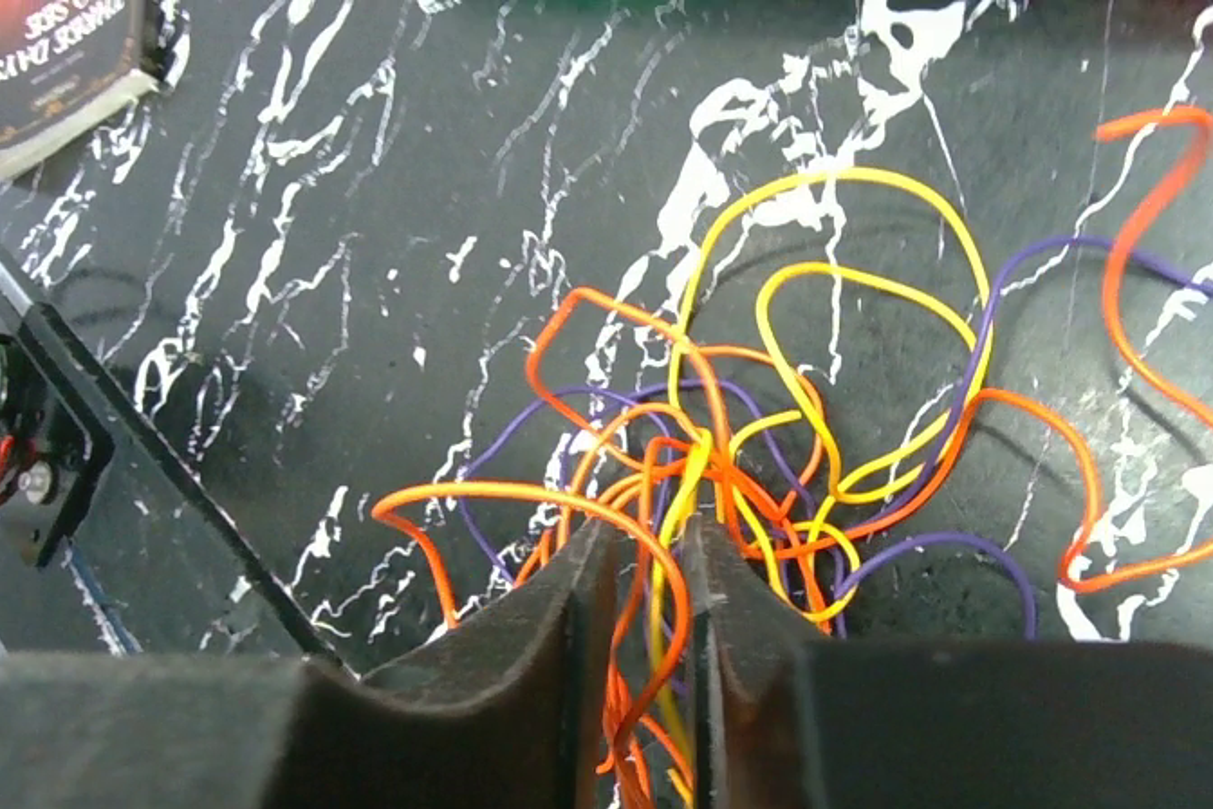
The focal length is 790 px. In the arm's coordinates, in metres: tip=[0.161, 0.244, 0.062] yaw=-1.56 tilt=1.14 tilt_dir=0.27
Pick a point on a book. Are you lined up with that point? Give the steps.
Book: pixel (62, 62)
Where the gripper would land, going straight down: (754, 549)
Offset right in the image ~ -0.365 m
Offset up in the image ~ 0.257 m
Image right, in the arm's axes = (cos(yaw), sin(yaw)) = (cos(-1.56), sin(-1.56)) = (0.011, -1.000)
Image up, in the arm's axes = (-sin(yaw), cos(yaw)) = (1.000, 0.011)
Move = offset right * image right + offset up * image up = -0.365 * (0.011, -1.000) + 0.257 * (1.000, 0.011) = (0.253, 0.368) m
Goal = tip + move = (0.161, 0.244) + (0.253, 0.368) = (0.414, 0.612) m
Length of the move = sqrt(0.253**2 + 0.368**2) = 0.447 m
Lined up (within 0.02 m)? 0.447 >= 0.02, so no
